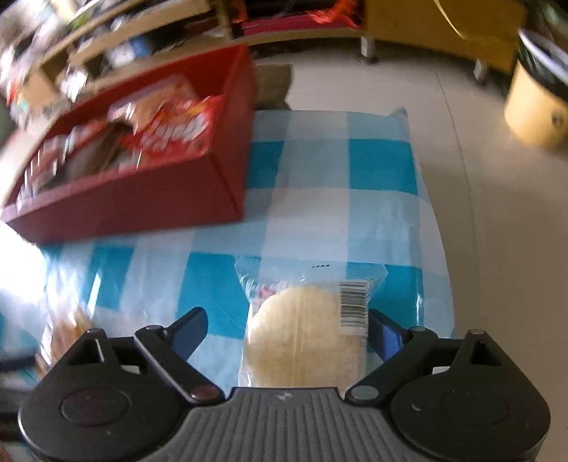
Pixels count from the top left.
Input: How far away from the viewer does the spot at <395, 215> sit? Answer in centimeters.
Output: about 17.7 cm
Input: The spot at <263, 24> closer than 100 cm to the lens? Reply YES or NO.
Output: YES
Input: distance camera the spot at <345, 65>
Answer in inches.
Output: about 28.1 in
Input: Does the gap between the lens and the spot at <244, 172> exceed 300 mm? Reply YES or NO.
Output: NO
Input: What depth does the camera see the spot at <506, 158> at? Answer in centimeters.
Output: about 48.7 cm
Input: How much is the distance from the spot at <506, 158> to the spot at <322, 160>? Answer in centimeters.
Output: about 60.2 cm
